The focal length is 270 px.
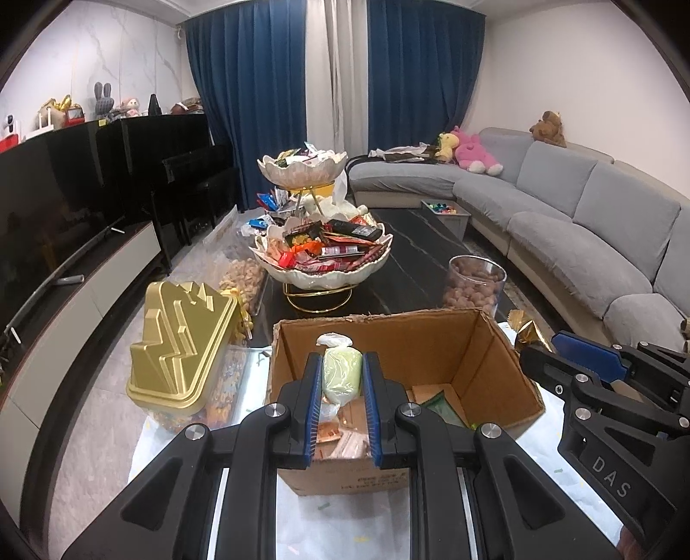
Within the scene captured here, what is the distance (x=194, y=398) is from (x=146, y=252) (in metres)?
1.44

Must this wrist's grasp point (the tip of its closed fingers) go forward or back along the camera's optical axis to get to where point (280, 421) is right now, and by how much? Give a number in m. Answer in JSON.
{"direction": "back", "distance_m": 0.057}

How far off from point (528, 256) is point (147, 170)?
211.5 centimetres

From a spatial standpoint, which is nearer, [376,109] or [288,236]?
[288,236]

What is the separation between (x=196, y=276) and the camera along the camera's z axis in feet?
4.77

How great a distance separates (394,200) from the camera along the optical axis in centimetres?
181.0

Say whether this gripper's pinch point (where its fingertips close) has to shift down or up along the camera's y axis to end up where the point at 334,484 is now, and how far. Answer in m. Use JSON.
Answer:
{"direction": "down", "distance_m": 0.140}

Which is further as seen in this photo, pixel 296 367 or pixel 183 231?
pixel 183 231

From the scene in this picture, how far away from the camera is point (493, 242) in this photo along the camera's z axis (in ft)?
4.39

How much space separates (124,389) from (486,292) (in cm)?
125.6

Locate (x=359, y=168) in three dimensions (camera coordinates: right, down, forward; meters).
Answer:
(0.130, -0.933, 1.831)

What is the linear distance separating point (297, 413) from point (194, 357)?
0.25 metres

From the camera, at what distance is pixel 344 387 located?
0.365 ft

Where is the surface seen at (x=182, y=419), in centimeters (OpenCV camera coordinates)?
(-19.4, 15.5, 25.3)

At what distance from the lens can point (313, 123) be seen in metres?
2.07

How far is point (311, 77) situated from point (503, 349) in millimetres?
2605

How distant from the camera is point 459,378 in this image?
333mm

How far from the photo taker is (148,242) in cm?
124.9

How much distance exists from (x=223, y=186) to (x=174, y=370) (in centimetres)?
208.3

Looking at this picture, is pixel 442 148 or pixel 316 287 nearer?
pixel 316 287

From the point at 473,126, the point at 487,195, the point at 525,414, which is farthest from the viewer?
the point at 473,126

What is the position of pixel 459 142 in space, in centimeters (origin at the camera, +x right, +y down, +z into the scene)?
(111.0, -141.9, 204.1)

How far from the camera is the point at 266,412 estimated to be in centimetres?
7.7

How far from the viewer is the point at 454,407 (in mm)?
322

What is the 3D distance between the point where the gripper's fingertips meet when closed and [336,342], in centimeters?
1.0

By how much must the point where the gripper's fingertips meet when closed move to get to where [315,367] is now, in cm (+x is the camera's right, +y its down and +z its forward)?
(-1.1, -0.4, -2.3)

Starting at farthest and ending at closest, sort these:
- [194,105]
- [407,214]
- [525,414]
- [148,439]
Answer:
[194,105] > [407,214] > [148,439] > [525,414]
